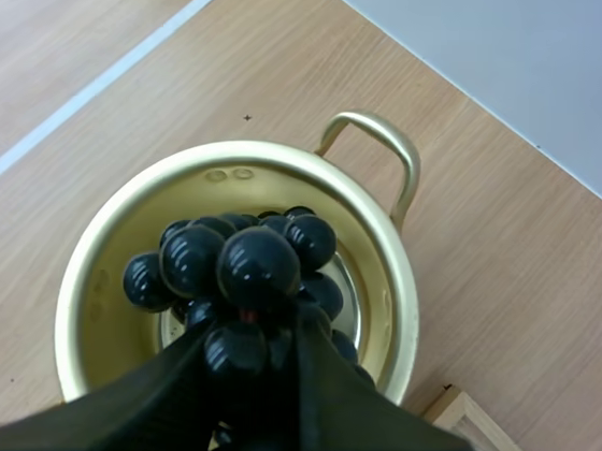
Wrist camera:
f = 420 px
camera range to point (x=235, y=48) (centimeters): 31.2
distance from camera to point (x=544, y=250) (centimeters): 25.0
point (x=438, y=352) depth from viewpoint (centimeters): 24.1
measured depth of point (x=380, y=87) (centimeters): 29.2
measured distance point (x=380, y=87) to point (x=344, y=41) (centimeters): 4.7
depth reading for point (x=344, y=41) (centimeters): 30.5
